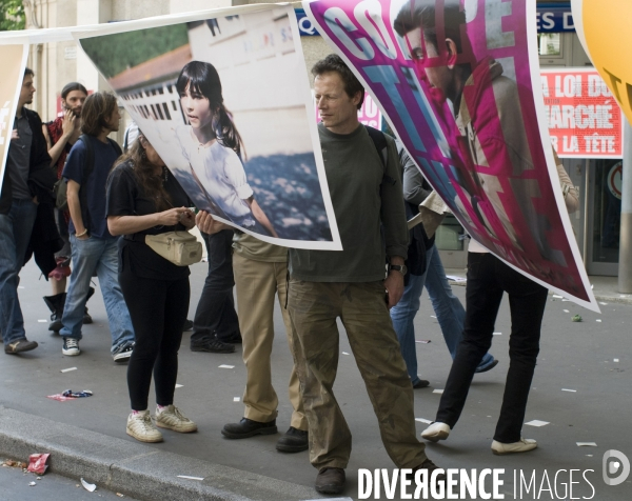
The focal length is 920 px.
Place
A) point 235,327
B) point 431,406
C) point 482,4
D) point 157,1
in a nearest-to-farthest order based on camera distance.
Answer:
1. point 482,4
2. point 431,406
3. point 235,327
4. point 157,1

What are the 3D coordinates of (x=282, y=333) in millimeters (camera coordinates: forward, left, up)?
(8062, 291, -724)

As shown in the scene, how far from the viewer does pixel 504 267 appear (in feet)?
14.8

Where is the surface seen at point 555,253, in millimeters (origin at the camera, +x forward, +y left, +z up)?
(3070, -799, -9)

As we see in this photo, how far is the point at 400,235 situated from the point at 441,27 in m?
1.47

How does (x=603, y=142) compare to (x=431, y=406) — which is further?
(x=603, y=142)

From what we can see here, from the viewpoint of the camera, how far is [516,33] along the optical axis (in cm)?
270

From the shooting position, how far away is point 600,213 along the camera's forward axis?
11.6 m

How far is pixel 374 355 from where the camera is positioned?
164 inches

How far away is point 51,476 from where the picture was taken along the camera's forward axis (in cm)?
486

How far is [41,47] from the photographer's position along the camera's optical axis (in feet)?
62.7

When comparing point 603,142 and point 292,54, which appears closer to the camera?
point 292,54

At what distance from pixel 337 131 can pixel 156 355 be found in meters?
1.68

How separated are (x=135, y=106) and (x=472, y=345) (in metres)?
2.09

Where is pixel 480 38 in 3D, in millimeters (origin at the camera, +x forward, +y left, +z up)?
(2840, -508, 655)

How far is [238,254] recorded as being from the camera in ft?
16.8

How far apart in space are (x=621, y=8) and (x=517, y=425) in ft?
8.82

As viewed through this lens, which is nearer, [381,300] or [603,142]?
[381,300]

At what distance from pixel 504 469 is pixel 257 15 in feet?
8.17

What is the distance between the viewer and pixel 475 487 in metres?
4.21

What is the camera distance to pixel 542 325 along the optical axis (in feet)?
27.4

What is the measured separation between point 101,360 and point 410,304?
101 inches

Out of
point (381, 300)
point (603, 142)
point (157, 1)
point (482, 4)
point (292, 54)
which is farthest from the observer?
point (157, 1)
